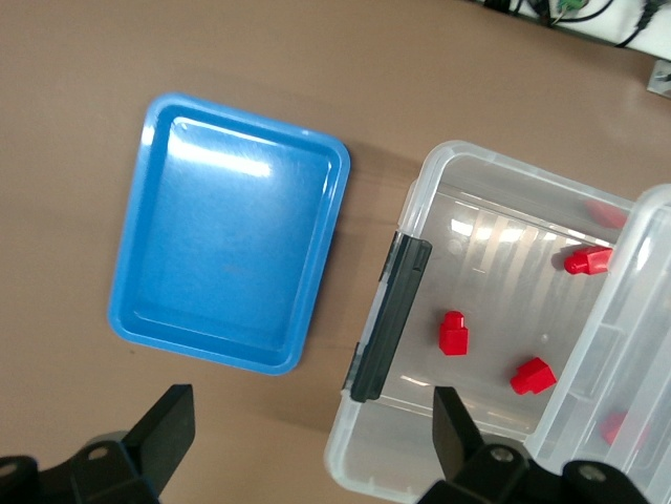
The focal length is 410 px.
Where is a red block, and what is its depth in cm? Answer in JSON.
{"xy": [453, 333], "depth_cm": 55.4}
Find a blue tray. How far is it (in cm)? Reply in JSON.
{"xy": [225, 231], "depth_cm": 55.6}
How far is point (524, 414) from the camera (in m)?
0.621
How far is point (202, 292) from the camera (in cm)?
56.8
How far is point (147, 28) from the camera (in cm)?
51.0
